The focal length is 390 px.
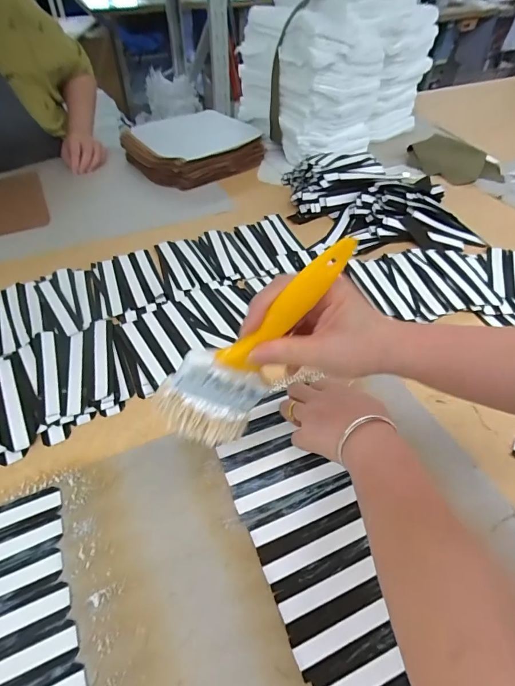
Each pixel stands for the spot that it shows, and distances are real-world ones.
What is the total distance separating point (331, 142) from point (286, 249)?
1.130 feet

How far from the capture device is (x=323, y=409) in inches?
14.96

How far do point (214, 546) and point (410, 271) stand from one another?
48.7 cm

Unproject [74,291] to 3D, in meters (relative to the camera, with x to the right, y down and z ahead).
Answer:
(-0.281, -0.078, 0.604)

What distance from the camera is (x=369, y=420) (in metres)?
0.355

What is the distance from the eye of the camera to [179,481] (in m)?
0.408

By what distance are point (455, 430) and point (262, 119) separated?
75.6 centimetres

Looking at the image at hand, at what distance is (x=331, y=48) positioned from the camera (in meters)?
0.713

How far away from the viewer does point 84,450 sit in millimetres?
435

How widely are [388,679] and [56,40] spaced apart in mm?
1144

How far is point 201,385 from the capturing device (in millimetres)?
295

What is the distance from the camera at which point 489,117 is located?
4.091 ft

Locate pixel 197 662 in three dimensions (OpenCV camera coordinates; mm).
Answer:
(-48, 255, 315)

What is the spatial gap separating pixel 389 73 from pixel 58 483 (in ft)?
3.258

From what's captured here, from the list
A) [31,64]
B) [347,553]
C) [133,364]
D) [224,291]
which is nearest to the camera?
[347,553]

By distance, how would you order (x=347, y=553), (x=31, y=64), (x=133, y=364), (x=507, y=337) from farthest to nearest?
(x=31, y=64)
(x=133, y=364)
(x=347, y=553)
(x=507, y=337)

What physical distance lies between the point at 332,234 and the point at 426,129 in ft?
1.984

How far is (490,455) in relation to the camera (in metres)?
0.432

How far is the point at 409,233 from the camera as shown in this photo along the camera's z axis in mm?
684

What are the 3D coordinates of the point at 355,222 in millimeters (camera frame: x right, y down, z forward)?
(177, -218, 710)

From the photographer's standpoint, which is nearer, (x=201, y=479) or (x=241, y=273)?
(x=201, y=479)

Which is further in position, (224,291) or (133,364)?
(224,291)

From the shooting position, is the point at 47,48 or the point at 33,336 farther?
the point at 47,48
